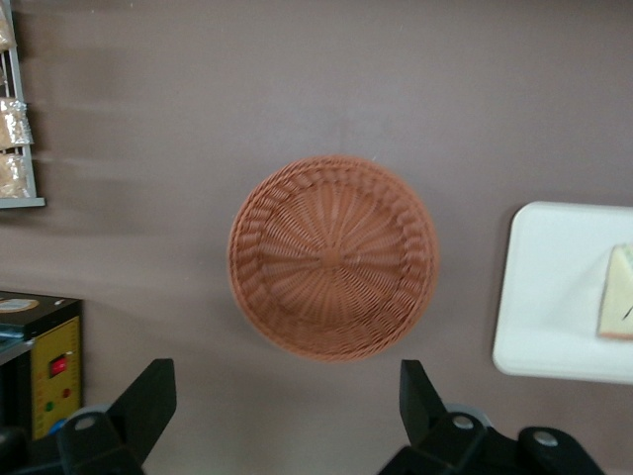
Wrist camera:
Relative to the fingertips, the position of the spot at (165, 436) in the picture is lower.
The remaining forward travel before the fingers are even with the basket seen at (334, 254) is 41.3 cm.
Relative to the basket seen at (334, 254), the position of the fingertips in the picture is lower.
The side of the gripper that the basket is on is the right.
